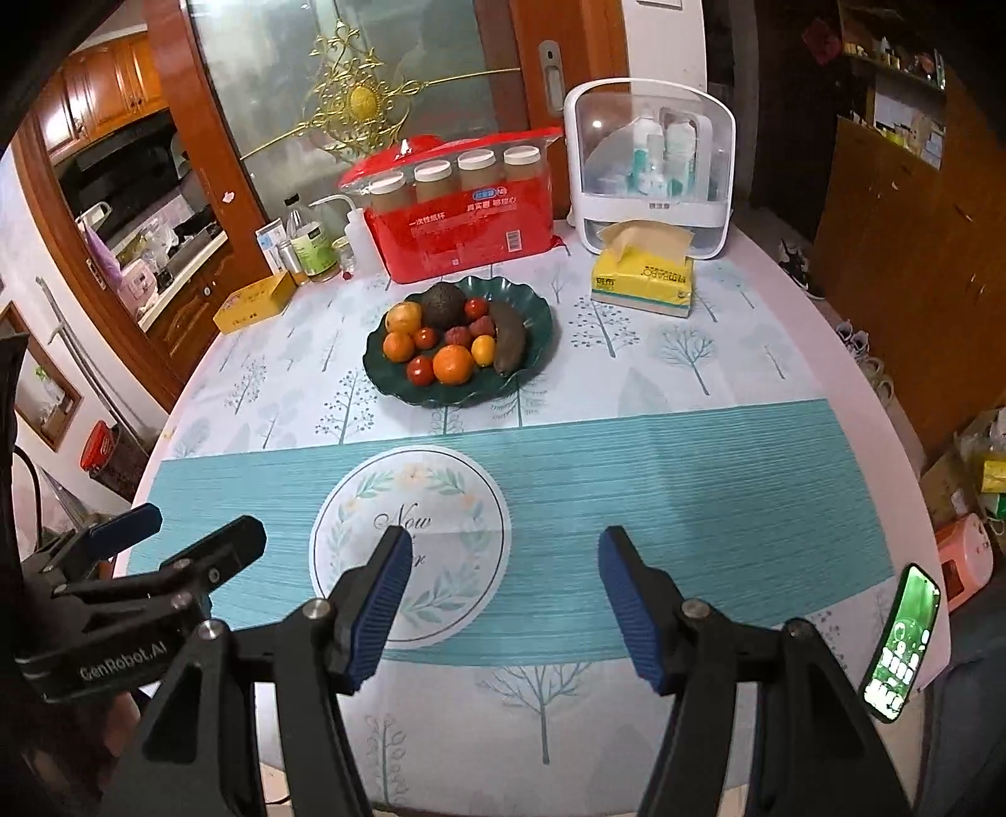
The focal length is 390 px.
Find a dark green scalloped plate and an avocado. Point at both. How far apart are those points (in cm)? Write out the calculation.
Dark green scalloped plate: pixel (540, 351), depth ≈ 41.8 cm
Avocado: pixel (441, 303), depth ≈ 45.6 cm
Difference across the image ≈ 13.7 cm
Depth difference = 45.6 − 41.8 = 3.8 cm
Straight-line distance = √(difference across the image² + depth difference²) = √(13.7² + 3.8²) = 14.2 cm
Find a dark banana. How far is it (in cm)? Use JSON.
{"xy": [508, 342], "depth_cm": 41.9}
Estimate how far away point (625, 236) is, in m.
0.432
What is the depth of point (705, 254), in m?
0.531
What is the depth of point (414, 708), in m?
0.245
